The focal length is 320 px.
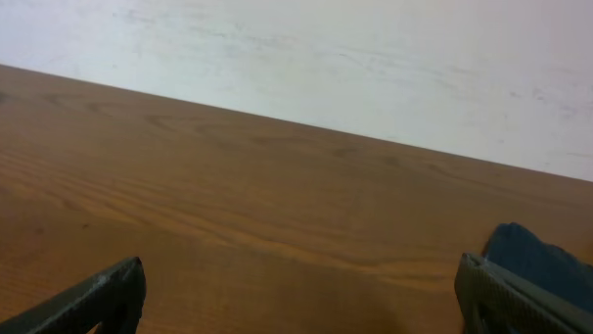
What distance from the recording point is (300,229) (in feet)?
1.186

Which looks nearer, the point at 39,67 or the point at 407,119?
the point at 407,119

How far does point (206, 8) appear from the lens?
0.542 metres

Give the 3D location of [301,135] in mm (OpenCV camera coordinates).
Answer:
(10, -56, 565)

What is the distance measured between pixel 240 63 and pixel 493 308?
0.566 m

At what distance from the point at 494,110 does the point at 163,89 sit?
61.0 cm

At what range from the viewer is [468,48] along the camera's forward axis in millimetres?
493

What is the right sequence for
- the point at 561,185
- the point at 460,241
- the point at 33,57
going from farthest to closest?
the point at 33,57, the point at 561,185, the point at 460,241

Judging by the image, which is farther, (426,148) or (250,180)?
(426,148)

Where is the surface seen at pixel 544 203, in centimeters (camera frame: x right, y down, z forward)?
(38.7, 5.6, 48.9)

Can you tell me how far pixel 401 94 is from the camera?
547 mm

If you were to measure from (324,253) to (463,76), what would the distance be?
38.4cm

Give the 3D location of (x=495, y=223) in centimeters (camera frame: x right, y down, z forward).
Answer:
(26.9, 7.7, 42.5)

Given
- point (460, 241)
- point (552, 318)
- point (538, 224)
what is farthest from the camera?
point (538, 224)

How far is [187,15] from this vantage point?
21.79 inches

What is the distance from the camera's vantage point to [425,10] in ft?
1.572

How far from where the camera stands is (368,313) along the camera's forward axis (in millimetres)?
281

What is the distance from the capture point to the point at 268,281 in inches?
11.64

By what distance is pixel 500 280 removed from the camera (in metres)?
0.076

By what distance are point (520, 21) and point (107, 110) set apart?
0.673 m

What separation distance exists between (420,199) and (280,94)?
1.007 ft

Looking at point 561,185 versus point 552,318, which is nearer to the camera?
point 552,318

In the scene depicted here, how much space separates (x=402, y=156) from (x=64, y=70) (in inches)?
27.54
